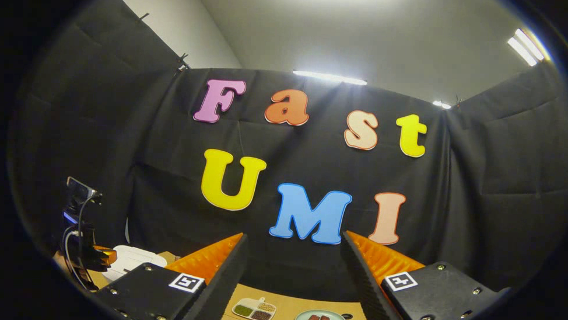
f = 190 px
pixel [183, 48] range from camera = 1713 mm
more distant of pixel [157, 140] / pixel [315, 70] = pixel [315, 70]
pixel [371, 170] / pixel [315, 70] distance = 2598 mm
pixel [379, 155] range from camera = 838 mm
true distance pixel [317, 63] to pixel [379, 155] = 2415 mm
